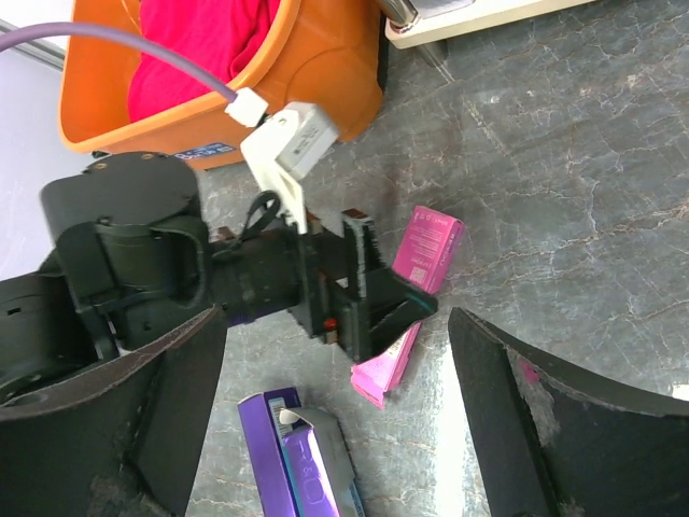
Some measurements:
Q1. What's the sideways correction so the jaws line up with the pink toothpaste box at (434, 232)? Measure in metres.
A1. right 0.079 m

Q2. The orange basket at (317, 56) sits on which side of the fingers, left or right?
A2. left

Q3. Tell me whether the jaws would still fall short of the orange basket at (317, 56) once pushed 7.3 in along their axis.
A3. yes

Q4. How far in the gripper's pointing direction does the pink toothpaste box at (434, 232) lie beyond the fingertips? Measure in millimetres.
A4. 163 mm

